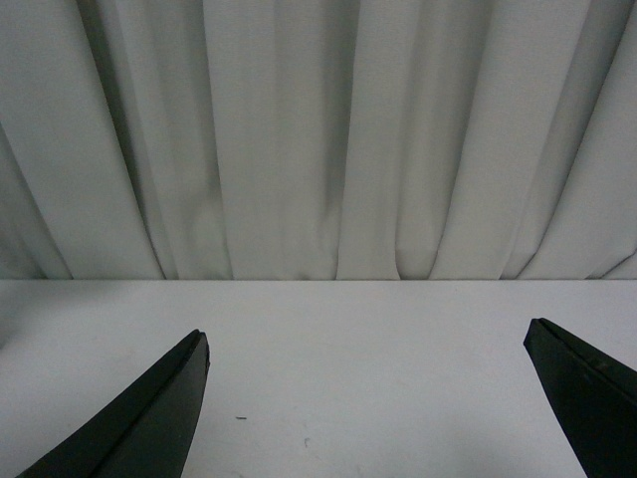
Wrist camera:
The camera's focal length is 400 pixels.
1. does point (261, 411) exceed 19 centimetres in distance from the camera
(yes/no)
Yes.
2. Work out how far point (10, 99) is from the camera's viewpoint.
It's about 40 centimetres away.
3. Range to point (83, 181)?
About 46 centimetres from the camera.
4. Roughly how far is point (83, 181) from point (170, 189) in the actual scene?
The distance is about 10 centimetres.
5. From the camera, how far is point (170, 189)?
Estimated at 46 centimetres.
